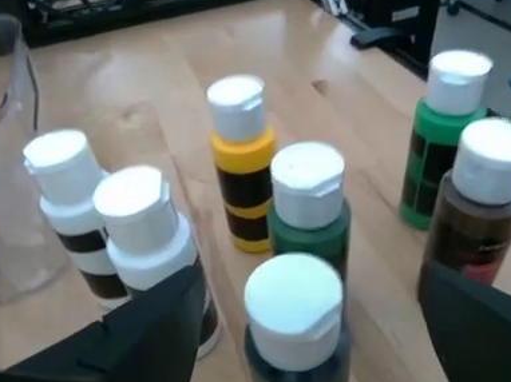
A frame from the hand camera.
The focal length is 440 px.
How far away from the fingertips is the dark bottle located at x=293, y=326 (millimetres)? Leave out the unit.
13

